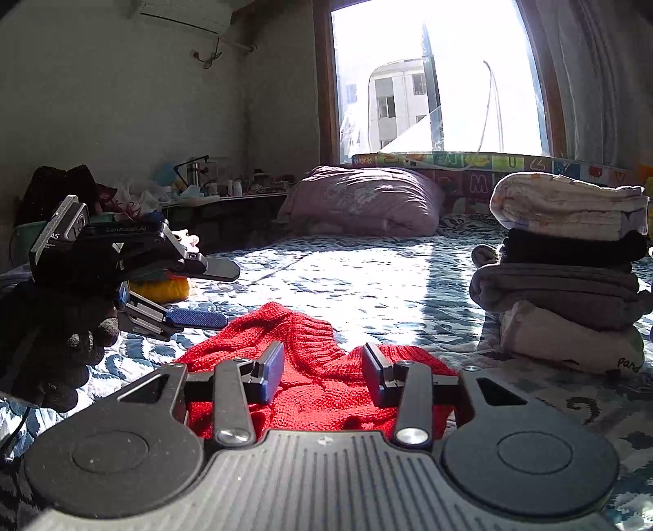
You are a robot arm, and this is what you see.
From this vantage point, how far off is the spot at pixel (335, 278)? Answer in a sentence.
The distance between the lens and the spot at pixel (335, 278) is 0.66m.

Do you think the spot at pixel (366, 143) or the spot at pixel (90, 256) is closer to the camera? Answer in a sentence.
Comparing the spot at pixel (366, 143) with the spot at pixel (90, 256), the nearer to the camera is the spot at pixel (90, 256).

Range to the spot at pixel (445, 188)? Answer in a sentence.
From the viewpoint of this photo, the spot at pixel (445, 188) is 1.56m away.

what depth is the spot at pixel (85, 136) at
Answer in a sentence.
From where the picture was taken, the spot at pixel (85, 136) is about 1.21m away.

